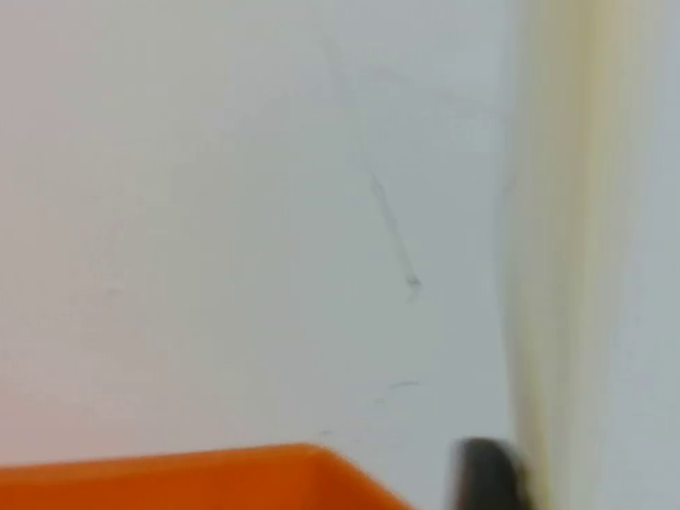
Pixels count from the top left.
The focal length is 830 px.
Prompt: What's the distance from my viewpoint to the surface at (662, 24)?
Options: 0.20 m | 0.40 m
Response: 0.40 m

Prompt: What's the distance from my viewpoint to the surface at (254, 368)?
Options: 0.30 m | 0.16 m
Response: 0.30 m

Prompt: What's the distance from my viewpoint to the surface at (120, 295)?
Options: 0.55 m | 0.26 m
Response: 0.26 m

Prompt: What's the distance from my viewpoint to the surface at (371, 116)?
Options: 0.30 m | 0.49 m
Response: 0.30 m

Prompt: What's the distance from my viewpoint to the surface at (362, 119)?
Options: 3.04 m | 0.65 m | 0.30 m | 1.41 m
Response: 0.30 m

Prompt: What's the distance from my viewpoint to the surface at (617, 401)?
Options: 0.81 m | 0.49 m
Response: 0.49 m

